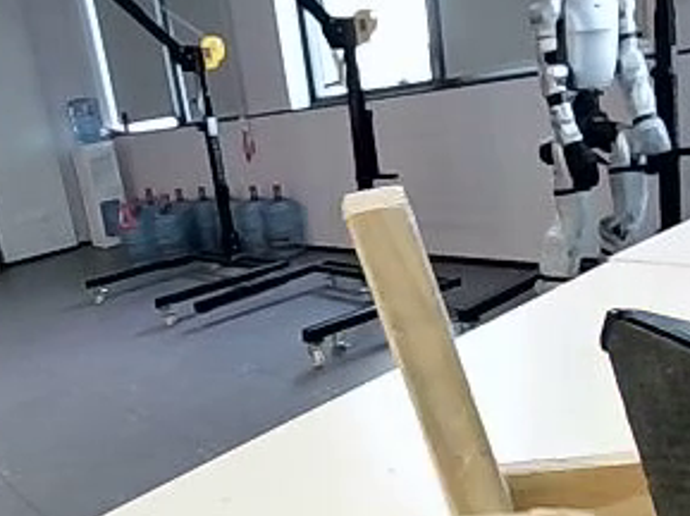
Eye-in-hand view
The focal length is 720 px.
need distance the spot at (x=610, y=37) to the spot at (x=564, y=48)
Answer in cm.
14.3

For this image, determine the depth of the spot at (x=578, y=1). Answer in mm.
2224

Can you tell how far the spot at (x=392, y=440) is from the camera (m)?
0.566

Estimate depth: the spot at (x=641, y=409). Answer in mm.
93

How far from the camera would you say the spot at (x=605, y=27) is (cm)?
225.1

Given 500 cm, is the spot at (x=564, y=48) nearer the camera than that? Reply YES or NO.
YES

